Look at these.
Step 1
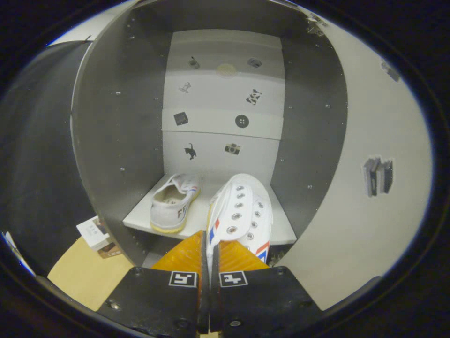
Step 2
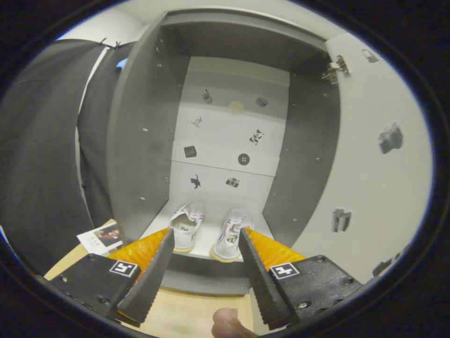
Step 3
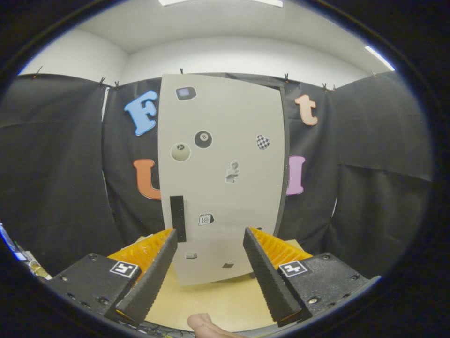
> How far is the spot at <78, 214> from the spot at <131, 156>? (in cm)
The distance is about 57.2 cm.
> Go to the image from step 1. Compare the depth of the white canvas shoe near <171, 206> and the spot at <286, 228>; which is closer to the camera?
Going with the white canvas shoe near <171, 206>.
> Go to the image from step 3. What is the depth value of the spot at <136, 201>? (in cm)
Looks like 87.6 cm.
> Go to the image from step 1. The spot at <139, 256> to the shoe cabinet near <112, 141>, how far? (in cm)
Around 33.2 cm.
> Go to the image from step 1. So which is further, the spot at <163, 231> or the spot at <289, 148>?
The spot at <289, 148>, by depth.
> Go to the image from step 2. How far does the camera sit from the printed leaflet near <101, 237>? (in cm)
The camera is 40.5 cm from the printed leaflet near <101, 237>.
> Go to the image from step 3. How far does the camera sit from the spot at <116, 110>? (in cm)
Around 82.3 cm.
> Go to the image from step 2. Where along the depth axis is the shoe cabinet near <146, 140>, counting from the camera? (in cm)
It's about 27.7 cm away.
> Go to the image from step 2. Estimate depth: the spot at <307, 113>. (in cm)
33.5 cm or so.
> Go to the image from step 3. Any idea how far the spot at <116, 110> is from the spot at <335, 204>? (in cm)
Best guess: 191.1 cm.
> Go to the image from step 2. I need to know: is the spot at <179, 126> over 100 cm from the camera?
Nope.
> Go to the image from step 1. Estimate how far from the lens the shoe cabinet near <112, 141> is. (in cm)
It's roughly 20.8 cm from the lens.
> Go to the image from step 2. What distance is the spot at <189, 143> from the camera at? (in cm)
49.0 cm.
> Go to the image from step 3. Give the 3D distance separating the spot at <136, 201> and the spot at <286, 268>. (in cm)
About 103.5 cm apart.
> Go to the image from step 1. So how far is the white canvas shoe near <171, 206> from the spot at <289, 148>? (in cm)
Roughly 31.2 cm.
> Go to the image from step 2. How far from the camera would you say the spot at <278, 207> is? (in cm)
I'd estimate 42.2 cm.
